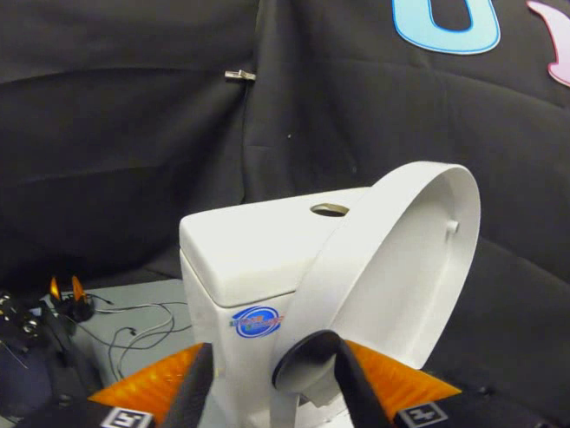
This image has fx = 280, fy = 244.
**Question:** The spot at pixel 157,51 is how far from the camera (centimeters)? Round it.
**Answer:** 72 cm

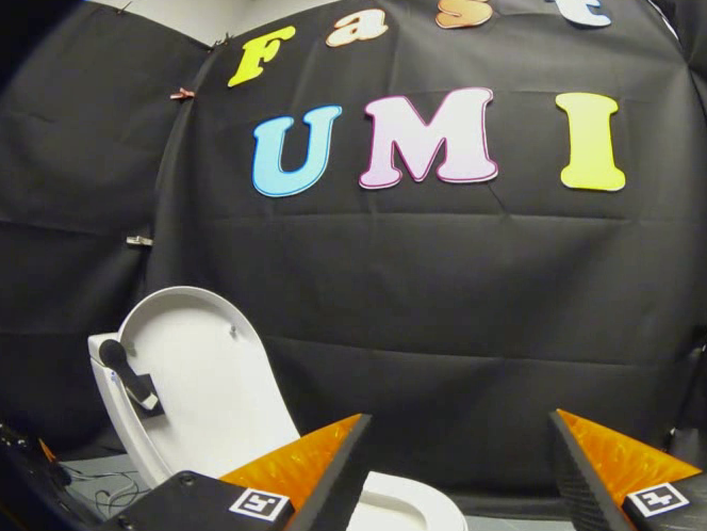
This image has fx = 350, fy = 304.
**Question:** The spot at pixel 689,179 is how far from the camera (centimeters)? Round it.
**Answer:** 48 cm

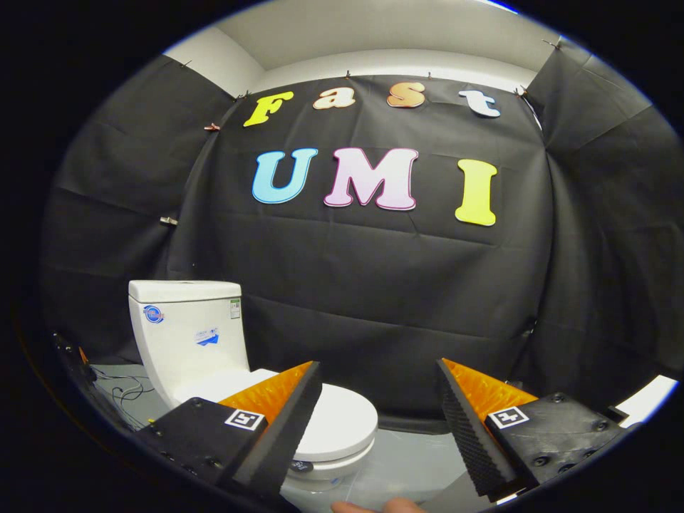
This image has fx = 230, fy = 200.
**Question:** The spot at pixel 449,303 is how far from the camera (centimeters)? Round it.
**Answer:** 69 cm

